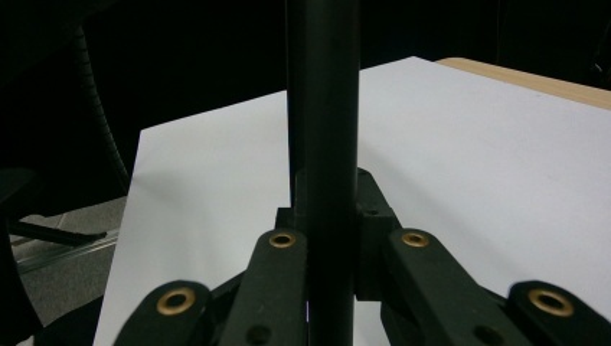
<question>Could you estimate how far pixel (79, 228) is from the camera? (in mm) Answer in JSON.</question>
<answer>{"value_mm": 1388}</answer>
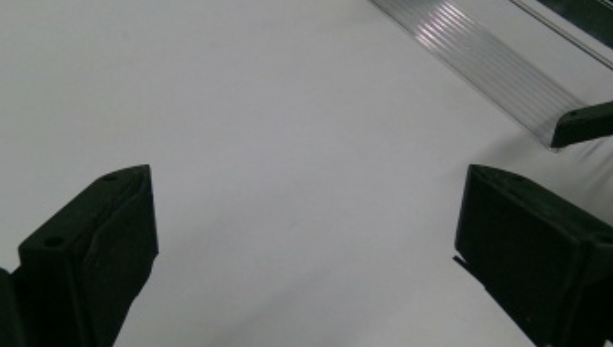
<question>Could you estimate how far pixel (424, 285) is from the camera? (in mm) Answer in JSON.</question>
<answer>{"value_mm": 224}</answer>
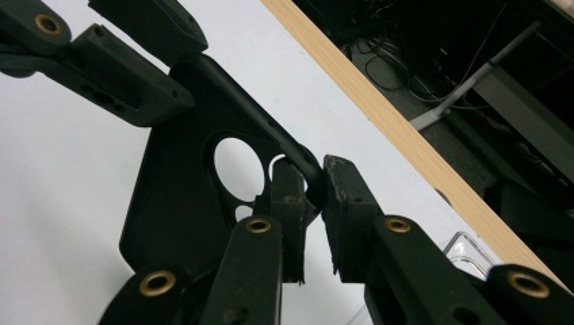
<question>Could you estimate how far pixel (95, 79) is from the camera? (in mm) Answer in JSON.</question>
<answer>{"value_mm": 84}</answer>
